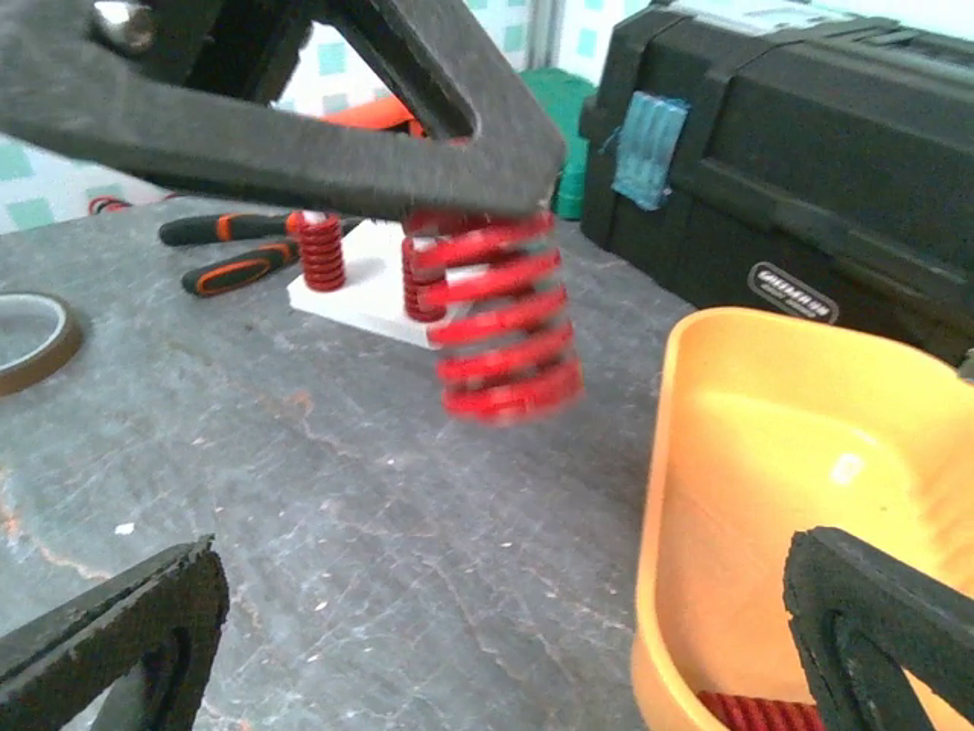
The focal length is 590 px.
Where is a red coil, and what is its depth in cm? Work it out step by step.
Location: (320, 236)
Edges: (300, 253), (341, 250)
Span in pixels = sqrt((341 - 300)^2 + (253 - 250)^2) = 41 px
True span: about 2.7 cm
Depth = focal length * true span / span in pixels = 590 * 2.7 / 41 = 38.9 cm
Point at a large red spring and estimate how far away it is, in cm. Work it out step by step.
Location: (519, 376)
Edges: (477, 216), (515, 421)
Span in pixels = sqrt((515 - 477)^2 + (421 - 216)^2) = 208 px
True span: about 3.5 cm
Depth = focal length * true span / span in pixels = 590 * 3.5 / 208 = 9.9 cm
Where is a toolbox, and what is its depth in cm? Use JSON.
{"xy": [783, 145], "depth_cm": 34.4}
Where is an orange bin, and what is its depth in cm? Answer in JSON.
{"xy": [796, 425], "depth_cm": 35.7}
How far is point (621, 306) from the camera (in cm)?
44.8
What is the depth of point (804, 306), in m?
0.37
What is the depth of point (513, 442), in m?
0.34
